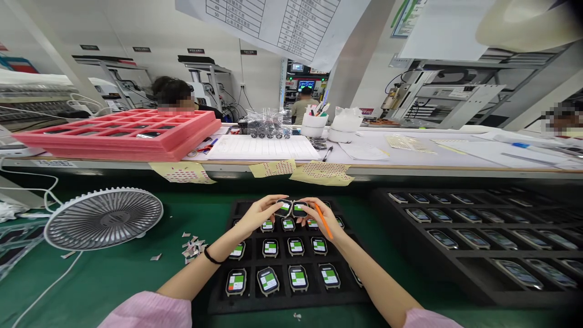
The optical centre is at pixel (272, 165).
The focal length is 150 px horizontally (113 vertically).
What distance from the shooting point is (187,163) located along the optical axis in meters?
0.381

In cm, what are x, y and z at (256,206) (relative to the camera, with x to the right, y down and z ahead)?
(-3.5, 11.6, 31.1)

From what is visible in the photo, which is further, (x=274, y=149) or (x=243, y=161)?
(x=274, y=149)

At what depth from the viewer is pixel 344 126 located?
0.486m

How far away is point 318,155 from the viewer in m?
0.413

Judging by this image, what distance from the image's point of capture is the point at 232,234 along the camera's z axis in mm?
273

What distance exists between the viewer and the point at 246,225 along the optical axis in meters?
0.280

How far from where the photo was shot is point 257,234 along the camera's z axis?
39.2 cm

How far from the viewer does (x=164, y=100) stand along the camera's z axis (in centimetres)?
82.9

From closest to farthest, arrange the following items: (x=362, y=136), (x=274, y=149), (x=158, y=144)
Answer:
(x=158, y=144), (x=274, y=149), (x=362, y=136)

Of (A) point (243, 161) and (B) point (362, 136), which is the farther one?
(B) point (362, 136)

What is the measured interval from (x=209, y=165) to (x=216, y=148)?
0.260 ft

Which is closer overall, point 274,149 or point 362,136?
point 274,149

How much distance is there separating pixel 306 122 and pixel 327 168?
26.2 centimetres

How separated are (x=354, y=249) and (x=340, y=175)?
0.744ft

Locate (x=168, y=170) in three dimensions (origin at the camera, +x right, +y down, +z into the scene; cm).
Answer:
(-29.2, 2.1, 40.6)

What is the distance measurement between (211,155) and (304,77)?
9.128 ft

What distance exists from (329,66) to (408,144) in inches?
21.05

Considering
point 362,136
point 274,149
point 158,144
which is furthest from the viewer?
point 362,136

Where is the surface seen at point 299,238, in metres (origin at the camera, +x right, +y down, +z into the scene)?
(0.071, 0.259, 0.388)

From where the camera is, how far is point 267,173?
407 mm

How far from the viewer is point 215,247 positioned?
0.869ft

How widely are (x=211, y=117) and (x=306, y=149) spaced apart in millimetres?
408
